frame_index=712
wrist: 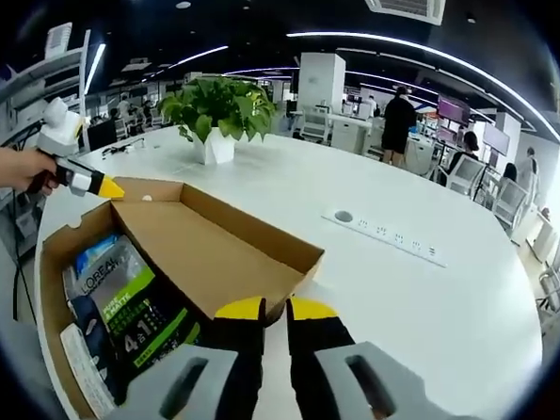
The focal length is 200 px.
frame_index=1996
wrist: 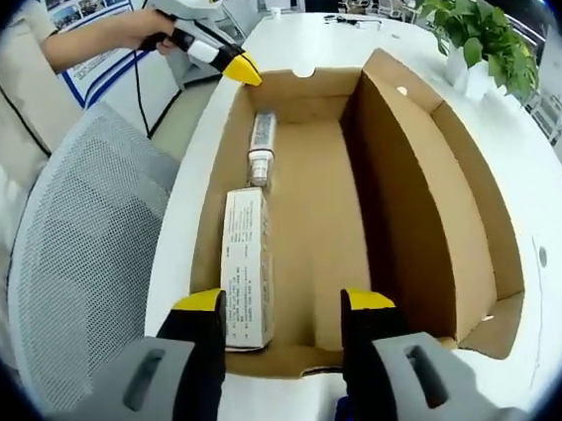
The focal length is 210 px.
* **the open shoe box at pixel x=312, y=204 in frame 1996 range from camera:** 22.0 centimetres
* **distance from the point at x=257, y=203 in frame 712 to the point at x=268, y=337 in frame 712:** 28.6 centimetres
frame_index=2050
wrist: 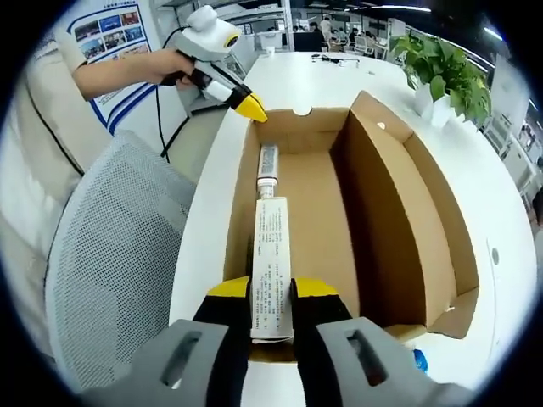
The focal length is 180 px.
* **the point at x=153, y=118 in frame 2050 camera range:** 143.9 centimetres
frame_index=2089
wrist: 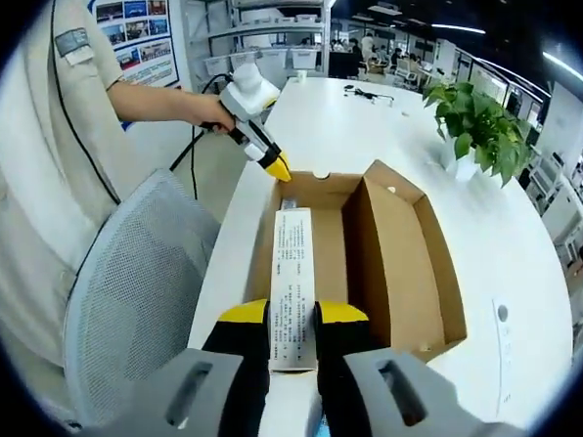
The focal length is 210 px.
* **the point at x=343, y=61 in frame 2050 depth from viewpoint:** 70.8 centimetres
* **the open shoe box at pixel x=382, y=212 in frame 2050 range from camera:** 16.4 centimetres
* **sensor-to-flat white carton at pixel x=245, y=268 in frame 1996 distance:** 13.2 centimetres
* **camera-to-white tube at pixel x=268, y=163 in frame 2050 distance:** 25.9 centimetres
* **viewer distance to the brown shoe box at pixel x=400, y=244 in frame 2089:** 27.9 centimetres
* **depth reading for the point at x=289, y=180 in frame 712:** 54.7 centimetres
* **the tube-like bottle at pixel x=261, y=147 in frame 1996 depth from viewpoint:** 23.0 centimetres
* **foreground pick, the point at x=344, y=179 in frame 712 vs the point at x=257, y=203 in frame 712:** The point at x=257, y=203 in frame 712
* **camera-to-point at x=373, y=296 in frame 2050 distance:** 15.2 centimetres
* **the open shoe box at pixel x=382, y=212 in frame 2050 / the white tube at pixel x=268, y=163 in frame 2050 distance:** 16.9 centimetres
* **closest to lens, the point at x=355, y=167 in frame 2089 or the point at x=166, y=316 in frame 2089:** The point at x=166, y=316 in frame 2089
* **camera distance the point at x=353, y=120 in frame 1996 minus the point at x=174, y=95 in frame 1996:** -164.3 centimetres
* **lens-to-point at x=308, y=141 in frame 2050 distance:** 28.0 centimetres
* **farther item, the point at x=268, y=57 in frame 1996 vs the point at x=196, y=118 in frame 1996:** The point at x=196, y=118 in frame 1996
